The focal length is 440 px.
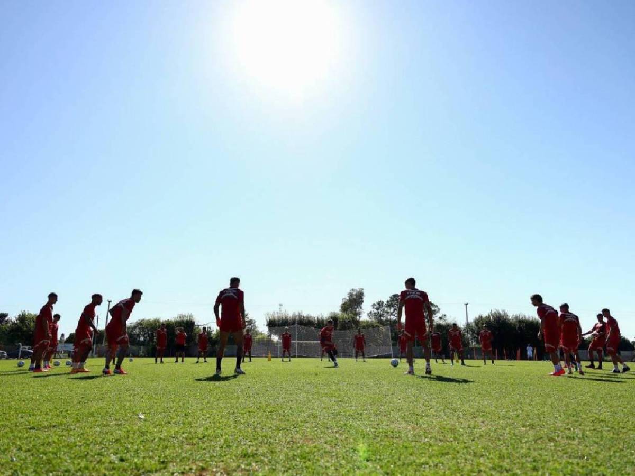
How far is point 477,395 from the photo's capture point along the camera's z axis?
18.3 feet

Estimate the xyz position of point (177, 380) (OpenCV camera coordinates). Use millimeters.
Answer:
(-2518, 2546, 7926)

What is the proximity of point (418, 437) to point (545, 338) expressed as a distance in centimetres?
1054

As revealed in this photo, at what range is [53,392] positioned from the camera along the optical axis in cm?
585

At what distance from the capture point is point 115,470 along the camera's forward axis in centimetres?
241

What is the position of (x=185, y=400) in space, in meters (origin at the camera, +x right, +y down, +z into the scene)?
(-1.48, 1.81, 4.94)

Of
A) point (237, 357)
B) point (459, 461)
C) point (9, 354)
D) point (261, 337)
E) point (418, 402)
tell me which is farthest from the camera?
point (261, 337)

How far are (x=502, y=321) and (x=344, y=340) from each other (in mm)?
31237

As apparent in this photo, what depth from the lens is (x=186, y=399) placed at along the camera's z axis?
5.04 meters

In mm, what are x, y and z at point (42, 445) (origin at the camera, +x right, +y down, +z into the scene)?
(-1791, 1350, 2875)

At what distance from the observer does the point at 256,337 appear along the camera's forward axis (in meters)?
59.7

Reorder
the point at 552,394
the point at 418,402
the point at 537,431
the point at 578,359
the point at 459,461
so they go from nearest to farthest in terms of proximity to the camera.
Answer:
the point at 459,461
the point at 537,431
the point at 418,402
the point at 552,394
the point at 578,359

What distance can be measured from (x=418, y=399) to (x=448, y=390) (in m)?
1.35

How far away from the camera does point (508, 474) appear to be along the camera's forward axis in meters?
2.35

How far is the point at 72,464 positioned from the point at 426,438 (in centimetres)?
224

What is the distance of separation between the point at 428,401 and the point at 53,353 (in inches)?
638

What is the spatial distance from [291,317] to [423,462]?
239 ft

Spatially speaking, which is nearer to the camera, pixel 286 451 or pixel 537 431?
pixel 286 451

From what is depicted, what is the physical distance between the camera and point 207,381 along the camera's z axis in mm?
7734

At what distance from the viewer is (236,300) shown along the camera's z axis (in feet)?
32.7

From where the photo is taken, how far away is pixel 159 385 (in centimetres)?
681

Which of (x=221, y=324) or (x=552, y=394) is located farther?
(x=221, y=324)

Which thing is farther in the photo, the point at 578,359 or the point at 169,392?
the point at 578,359
